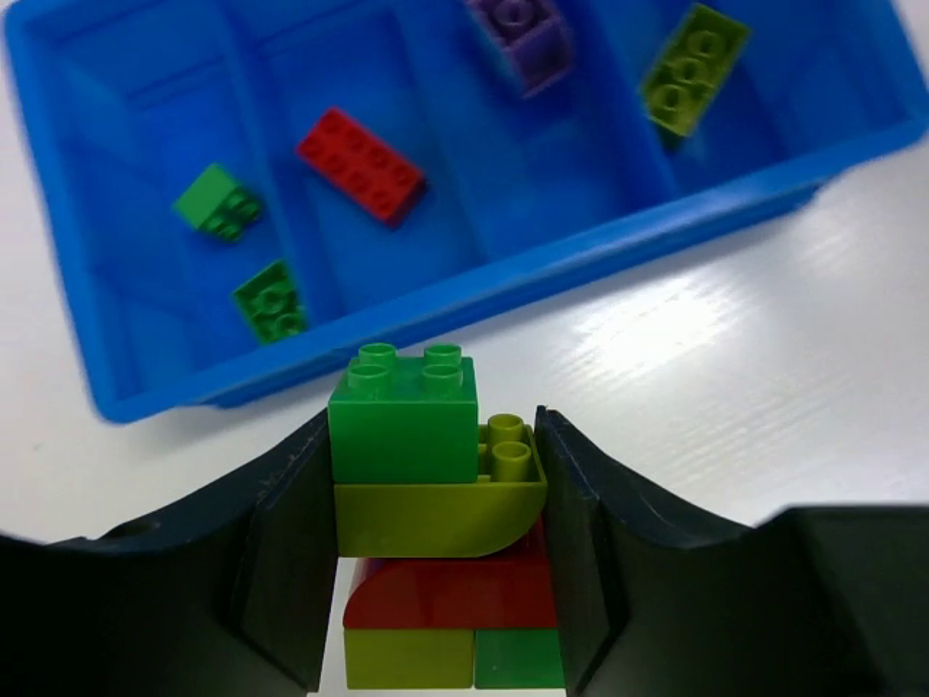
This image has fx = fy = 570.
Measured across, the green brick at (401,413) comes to 3.1 cm.
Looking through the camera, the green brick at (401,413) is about 12.0 cm away.
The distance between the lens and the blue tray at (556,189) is 29.8 cm.
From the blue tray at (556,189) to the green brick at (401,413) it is 21.1 cm.
